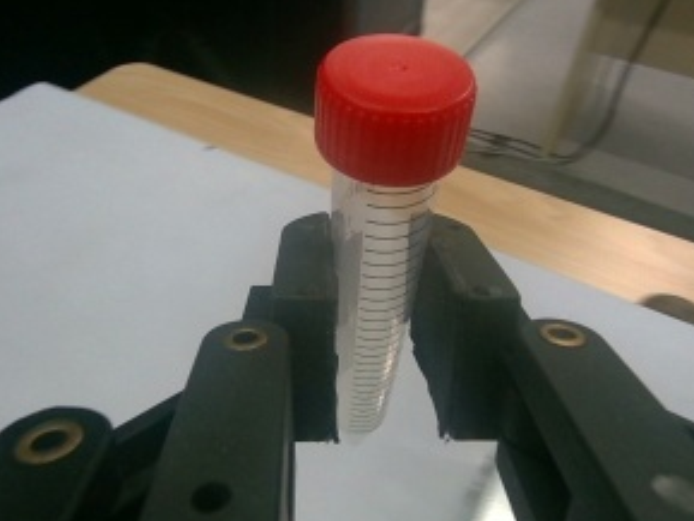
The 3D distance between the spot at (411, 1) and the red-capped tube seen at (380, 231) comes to 75in.
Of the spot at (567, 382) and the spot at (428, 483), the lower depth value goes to the spot at (567, 382).
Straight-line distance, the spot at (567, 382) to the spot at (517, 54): 89in.
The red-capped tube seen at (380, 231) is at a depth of 3in.
